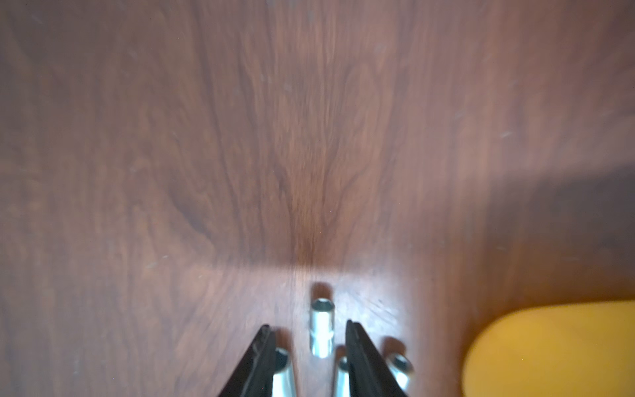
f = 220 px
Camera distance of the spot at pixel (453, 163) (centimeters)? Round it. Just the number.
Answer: 12
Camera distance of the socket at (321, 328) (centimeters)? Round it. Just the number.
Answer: 13
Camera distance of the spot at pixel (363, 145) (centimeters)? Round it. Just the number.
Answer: 12
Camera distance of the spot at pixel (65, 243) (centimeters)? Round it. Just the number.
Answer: 13
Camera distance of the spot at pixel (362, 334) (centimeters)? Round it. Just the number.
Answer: 8
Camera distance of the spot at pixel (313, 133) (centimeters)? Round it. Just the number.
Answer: 12
